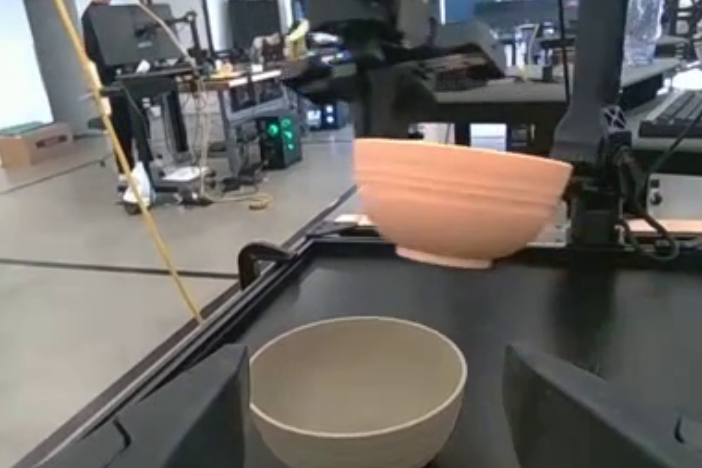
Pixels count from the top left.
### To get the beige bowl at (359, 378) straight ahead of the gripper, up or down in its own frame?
For pointing at the beige bowl at (359, 378), the required vertical shift in the gripper's own frame is down.

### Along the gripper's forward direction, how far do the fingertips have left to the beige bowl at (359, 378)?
The remaining forward travel before the fingers are even with the beige bowl at (359, 378) is 32.0 centimeters.

